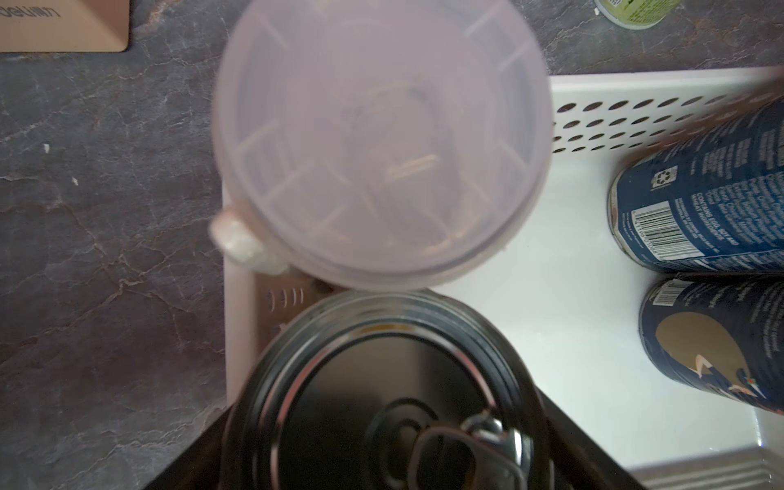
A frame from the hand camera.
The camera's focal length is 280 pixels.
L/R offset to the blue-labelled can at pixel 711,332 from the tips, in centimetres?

right by 18.7

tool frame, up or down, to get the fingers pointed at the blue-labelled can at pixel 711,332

down

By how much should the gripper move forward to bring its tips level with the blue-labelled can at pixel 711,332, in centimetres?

5.7

